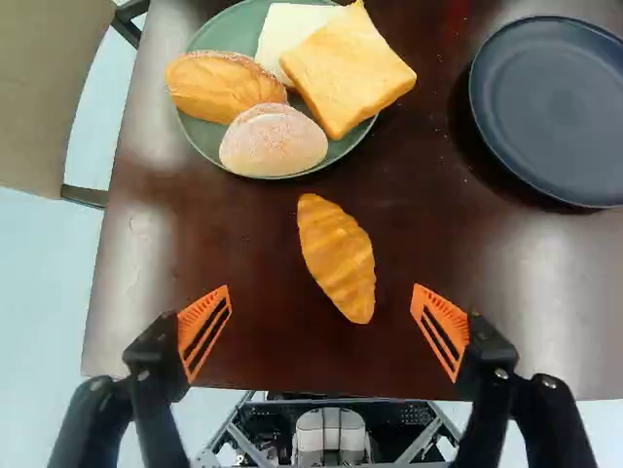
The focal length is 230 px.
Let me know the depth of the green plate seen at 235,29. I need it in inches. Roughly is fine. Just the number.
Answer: 12
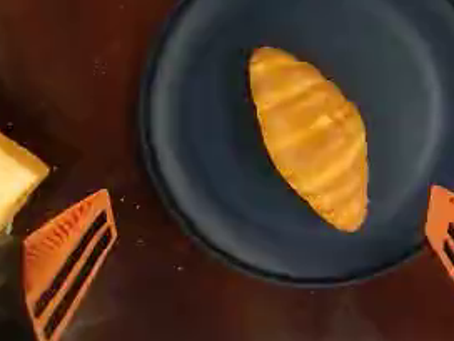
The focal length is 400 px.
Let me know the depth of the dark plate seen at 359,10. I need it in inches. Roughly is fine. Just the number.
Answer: 12
